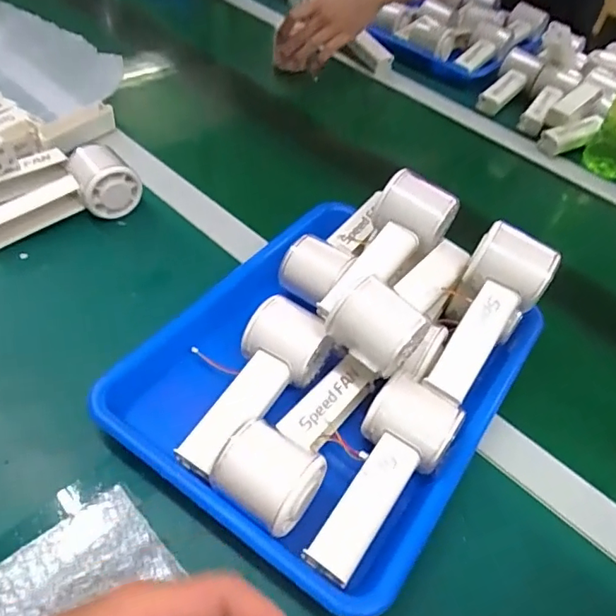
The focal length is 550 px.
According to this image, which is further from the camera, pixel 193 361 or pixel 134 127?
pixel 134 127

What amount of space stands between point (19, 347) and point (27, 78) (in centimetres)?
50.1

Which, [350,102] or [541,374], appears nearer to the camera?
[541,374]

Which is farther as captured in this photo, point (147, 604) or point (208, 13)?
point (208, 13)

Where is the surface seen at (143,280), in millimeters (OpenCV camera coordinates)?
(-154, -26, 512)

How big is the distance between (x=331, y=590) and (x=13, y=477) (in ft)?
0.755

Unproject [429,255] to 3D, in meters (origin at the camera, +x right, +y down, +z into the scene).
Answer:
(0.101, -0.044, 0.456)

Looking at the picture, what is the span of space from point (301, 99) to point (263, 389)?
55.6cm

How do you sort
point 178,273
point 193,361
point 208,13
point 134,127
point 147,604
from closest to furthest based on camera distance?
1. point 147,604
2. point 193,361
3. point 178,273
4. point 134,127
5. point 208,13

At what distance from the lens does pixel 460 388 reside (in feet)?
1.350

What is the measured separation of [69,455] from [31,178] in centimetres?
31.7

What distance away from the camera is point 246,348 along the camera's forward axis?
1.418ft

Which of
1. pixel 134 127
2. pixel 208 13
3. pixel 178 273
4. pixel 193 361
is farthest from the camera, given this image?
pixel 208 13

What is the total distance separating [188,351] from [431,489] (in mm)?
217

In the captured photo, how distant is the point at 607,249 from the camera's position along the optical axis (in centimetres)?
70.8

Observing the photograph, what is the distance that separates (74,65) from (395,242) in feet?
1.862

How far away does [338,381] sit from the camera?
0.424 metres

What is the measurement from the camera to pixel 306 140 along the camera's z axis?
84.0 centimetres

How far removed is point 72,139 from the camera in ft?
1.971

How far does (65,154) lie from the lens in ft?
1.953

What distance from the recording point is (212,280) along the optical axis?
501 mm

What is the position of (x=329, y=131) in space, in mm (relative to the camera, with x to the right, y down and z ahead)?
(33, -273, 847)

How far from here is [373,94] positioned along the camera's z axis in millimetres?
852
